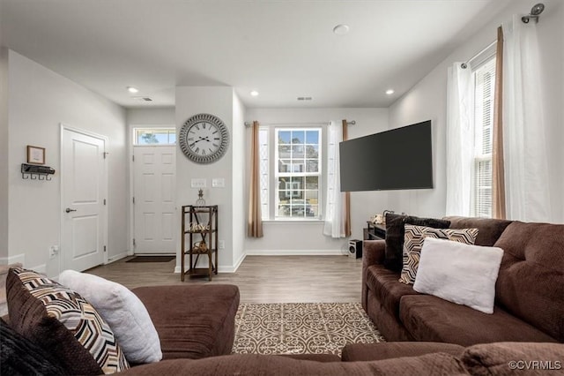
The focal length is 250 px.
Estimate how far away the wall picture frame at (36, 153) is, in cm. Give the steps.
Endpoints: (36, 146), (36, 164)
Actual size ~ 20.8 cm
Size in pixels = 164 - 146 = 18 px
Distance = focal length * actual size / size in pixels = 250 * 20.8 / 18 = 288.9 cm
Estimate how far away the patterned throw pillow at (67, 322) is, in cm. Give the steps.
Endpoints: (8, 271), (129, 367)
Actual size ~ 41.8 cm
Size in pixels = sqrt((129 - 8)**2 + (367 - 271)**2) = 154 px
Distance = focal length * actual size / size in pixels = 250 * 41.8 / 154 = 67.9 cm
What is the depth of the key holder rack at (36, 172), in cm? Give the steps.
Endpoints: (20, 170), (55, 172)
Actual size ~ 40.1 cm
Size in pixels = sqrt((55 - 20)**2 + (172 - 170)**2) = 35 px
Distance = focal length * actual size / size in pixels = 250 * 40.1 / 35 = 286.4 cm
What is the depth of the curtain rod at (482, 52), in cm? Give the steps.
Endpoints: (460, 67), (496, 42)
Actual size ~ 40.3 cm
Size in pixels = sqrt((496 - 460)**2 + (67 - 42)**2) = 44 px
Distance = focal length * actual size / size in pixels = 250 * 40.3 / 44 = 229.0 cm
